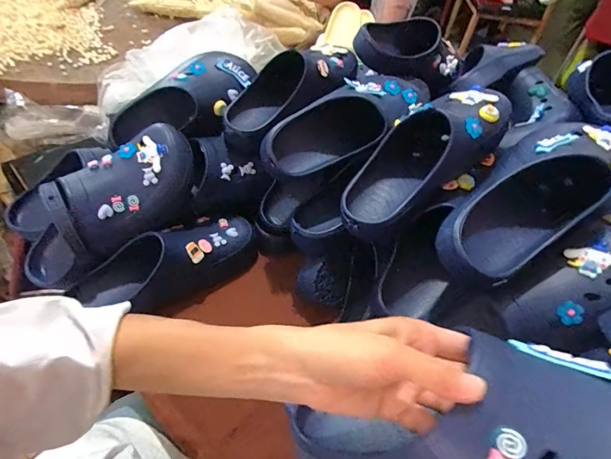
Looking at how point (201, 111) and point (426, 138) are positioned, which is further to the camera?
point (201, 111)

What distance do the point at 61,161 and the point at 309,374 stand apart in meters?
0.635

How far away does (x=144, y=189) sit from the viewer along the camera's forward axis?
55.7cm

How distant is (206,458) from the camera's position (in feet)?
1.619

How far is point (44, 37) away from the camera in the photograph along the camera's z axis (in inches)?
42.72

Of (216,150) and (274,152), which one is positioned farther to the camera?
(216,150)

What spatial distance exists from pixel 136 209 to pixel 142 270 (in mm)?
96

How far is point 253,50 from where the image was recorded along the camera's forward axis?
0.814 meters

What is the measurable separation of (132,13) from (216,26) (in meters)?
0.615

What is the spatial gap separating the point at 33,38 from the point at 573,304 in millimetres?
1413

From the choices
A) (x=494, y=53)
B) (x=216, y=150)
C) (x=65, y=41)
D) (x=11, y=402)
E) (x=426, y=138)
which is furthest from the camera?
(x=65, y=41)

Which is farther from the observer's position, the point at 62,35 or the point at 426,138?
the point at 62,35

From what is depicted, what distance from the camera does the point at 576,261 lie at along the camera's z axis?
42.3cm

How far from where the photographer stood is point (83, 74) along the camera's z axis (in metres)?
1.059

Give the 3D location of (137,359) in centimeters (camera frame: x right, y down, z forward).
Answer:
(-13.7, 10.6, 31.2)

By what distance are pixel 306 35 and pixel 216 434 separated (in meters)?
0.968

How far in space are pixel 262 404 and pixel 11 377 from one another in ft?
1.061

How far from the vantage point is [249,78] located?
0.669 meters

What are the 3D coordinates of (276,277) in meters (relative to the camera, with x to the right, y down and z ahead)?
(-0.051, 0.085, 0.679)

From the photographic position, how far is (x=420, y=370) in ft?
0.730

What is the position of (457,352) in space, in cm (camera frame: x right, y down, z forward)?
(10.1, 8.1, 25.4)

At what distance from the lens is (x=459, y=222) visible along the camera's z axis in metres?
0.409

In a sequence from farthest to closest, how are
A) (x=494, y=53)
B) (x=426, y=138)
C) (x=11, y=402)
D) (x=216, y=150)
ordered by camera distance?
(x=494, y=53), (x=216, y=150), (x=426, y=138), (x=11, y=402)
